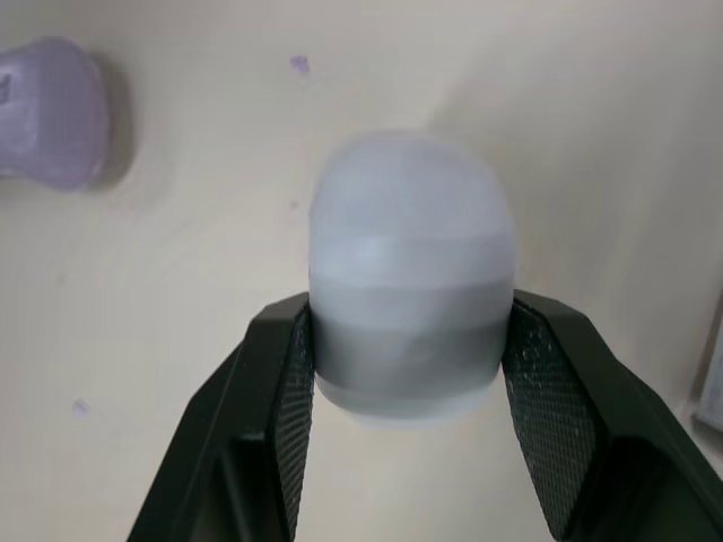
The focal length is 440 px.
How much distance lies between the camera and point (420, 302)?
7.6 cm

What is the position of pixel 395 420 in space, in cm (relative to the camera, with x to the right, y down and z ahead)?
(0.6, 2.8, 8.3)

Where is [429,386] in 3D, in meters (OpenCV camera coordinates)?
(0.012, 0.021, 0.080)

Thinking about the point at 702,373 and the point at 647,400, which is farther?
the point at 702,373

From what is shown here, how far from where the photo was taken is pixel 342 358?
0.082m

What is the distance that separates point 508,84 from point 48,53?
122mm

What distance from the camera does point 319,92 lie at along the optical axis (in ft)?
0.387

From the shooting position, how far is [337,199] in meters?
0.083

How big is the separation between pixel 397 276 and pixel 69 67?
0.357ft

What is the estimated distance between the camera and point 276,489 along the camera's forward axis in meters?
0.063

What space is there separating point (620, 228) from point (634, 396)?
5.6cm

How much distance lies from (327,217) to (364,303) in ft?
0.058

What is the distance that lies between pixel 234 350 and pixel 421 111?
0.247ft

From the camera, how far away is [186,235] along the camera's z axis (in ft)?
0.423

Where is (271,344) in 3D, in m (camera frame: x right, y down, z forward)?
(-0.015, 0.012, 0.071)

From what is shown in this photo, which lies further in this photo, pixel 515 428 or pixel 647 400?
pixel 515 428

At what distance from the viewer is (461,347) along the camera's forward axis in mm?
80

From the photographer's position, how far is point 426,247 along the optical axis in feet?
0.250

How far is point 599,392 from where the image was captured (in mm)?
61
